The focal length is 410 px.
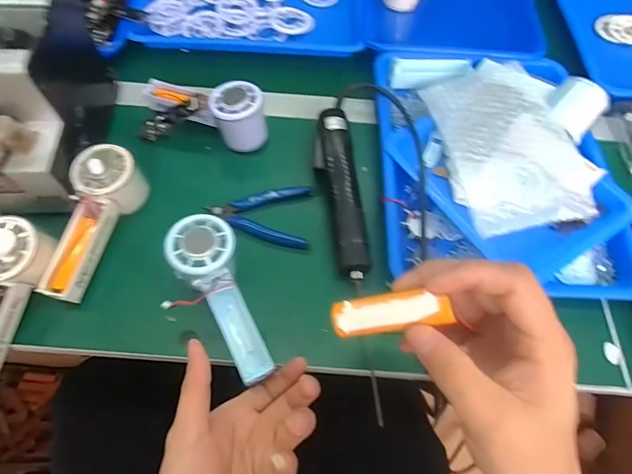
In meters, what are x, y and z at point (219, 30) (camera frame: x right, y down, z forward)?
(-0.138, -0.295, 0.568)

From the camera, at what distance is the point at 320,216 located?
46.2cm

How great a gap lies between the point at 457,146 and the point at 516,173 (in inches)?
2.62

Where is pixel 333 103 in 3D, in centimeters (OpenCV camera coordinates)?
(2.1, -16.4, 49.0)

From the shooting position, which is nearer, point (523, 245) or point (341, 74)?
point (523, 245)

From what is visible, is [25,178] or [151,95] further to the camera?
[151,95]

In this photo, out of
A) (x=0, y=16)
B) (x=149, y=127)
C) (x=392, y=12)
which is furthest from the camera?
(x=392, y=12)

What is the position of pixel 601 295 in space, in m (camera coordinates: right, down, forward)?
(0.287, 0.058, 0.410)

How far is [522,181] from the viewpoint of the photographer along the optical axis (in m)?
0.420

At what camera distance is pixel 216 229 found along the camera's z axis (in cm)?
36.9

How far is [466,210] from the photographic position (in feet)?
1.369

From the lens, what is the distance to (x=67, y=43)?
0.396 metres

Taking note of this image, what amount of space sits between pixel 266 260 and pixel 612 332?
1.145 ft

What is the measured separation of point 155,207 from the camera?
44.3 centimetres

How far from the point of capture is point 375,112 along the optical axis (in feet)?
1.620

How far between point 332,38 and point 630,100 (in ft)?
1.289

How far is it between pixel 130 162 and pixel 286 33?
315 millimetres

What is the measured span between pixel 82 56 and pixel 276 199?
0.257 m

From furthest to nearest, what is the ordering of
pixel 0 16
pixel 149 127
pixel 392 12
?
pixel 392 12 > pixel 149 127 > pixel 0 16

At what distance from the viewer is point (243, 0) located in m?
0.597

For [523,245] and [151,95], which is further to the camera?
[151,95]

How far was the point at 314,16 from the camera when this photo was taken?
599 millimetres

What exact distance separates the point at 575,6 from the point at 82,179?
74.6 cm
